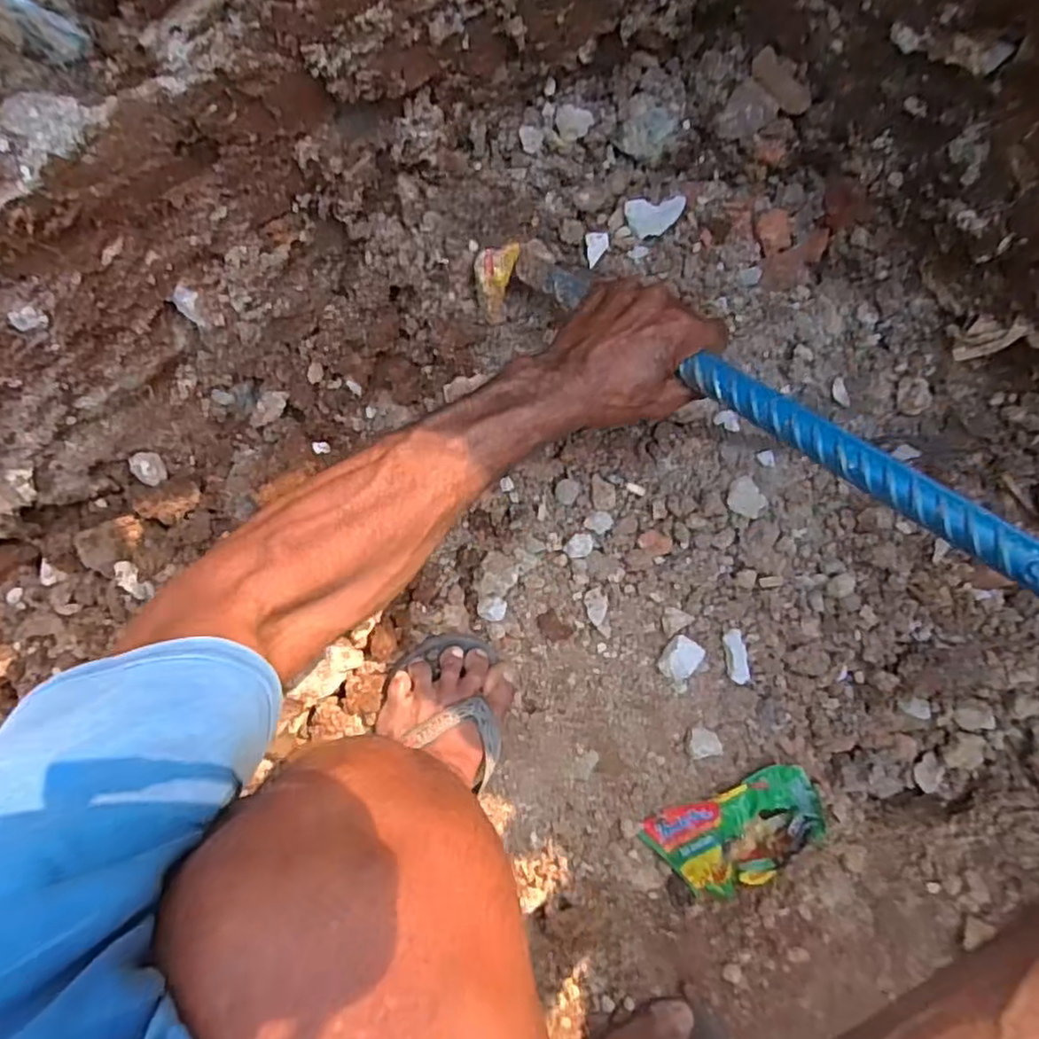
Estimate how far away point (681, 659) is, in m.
0.572
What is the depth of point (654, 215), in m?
0.525
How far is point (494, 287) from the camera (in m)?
0.516
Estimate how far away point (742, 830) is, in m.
0.556
